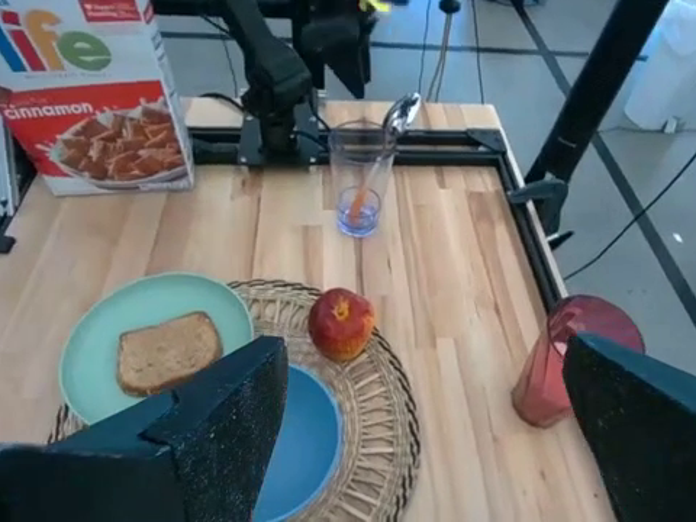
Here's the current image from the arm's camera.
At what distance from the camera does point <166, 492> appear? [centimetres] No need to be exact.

Approximately 6 cm

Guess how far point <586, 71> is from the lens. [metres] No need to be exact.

Approximately 1.43 m

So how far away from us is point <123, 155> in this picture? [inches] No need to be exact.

Approximately 27 in

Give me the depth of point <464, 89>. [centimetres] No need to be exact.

Approximately 240 cm

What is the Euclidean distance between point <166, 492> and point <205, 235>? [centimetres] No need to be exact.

Approximately 64 cm

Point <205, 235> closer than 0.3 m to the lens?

No

